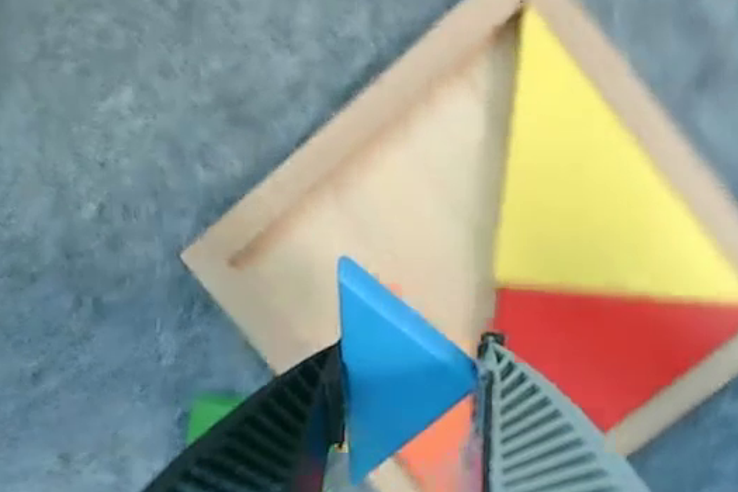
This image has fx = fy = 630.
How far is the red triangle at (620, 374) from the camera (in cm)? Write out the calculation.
Physical size ≈ 3.4 cm
Edges: (617, 422), (626, 298)
Size in pixels = √((626 − 617)² + (422 − 298)²) = 124 px
Depth = focal length × physical size ÷ size in pixels = 630 × 3.4 ÷ 124 = 17.3 cm
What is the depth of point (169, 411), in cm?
18.6
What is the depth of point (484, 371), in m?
0.117
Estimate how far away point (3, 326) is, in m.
0.186
